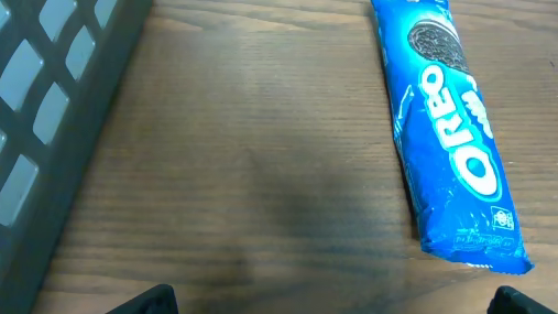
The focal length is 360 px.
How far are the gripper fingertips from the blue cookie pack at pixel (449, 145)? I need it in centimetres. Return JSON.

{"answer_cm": 12.5}

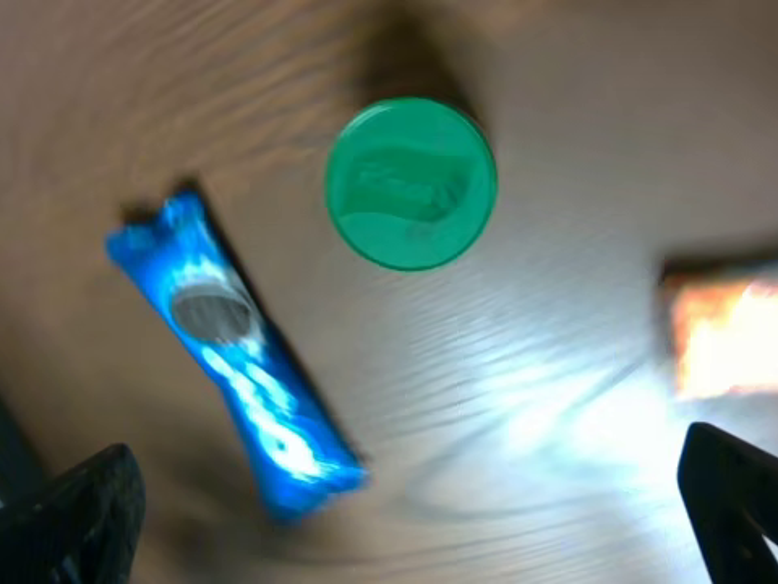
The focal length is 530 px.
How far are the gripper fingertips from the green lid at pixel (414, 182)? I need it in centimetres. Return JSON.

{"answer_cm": 12.6}

